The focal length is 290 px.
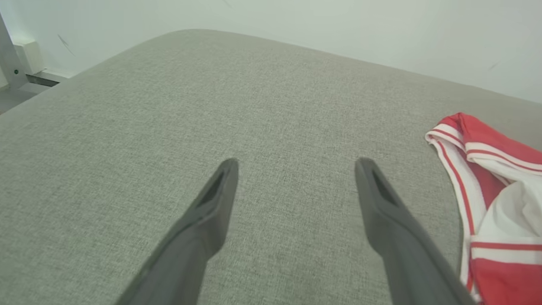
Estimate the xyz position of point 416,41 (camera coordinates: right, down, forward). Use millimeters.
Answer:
(305, -233, 575)

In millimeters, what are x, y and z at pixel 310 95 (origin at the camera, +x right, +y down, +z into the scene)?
(45, -63, 315)

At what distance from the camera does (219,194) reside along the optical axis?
0.09 metres

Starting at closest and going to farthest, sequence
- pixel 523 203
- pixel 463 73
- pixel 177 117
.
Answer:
pixel 523 203
pixel 177 117
pixel 463 73

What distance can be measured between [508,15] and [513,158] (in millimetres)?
475

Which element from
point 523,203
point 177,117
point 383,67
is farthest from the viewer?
point 383,67

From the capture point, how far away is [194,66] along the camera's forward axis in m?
0.36

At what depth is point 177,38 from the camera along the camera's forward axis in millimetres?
458

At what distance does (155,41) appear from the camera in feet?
1.48

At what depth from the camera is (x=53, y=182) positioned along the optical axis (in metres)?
0.21

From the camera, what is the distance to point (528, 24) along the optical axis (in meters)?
0.50

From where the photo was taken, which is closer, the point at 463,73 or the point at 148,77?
the point at 148,77

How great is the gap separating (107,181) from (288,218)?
13.4 cm

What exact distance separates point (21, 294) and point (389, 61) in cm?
66.3

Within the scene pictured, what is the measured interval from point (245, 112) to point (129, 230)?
0.475ft

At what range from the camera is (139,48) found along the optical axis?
0.42 meters

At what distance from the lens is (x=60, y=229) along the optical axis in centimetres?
18.6

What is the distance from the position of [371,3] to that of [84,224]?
0.60 metres

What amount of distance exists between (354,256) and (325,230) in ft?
0.08

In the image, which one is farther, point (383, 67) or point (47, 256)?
point (383, 67)

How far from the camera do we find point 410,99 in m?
0.33

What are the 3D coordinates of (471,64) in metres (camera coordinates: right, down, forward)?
(0.424, -0.187, 0.565)

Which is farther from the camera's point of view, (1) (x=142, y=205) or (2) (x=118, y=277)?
(1) (x=142, y=205)
